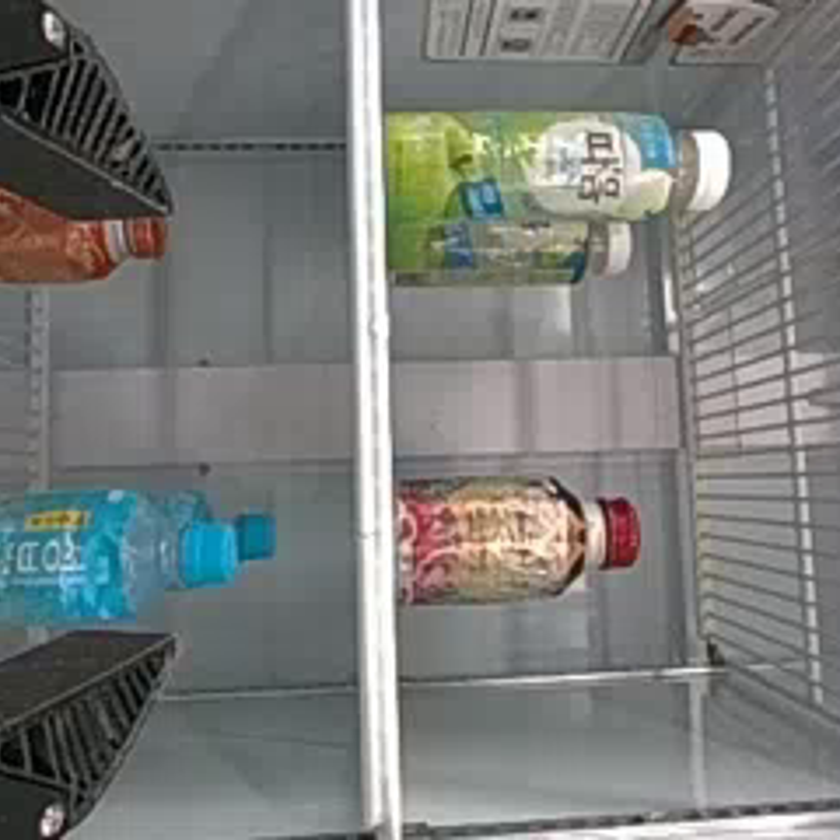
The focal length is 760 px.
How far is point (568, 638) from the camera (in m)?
0.670
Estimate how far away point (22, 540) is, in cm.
34.9
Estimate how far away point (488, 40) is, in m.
0.518
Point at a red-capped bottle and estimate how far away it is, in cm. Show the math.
Pixel: (505, 537)
Endpoints: (519, 481), (519, 600)
Size in pixels = 600 - 481 = 119 px
Real size ≈ 6.0 cm
Depth = focal length × real size / size in pixels = 760 × 6.0 / 119 = 38.3 cm
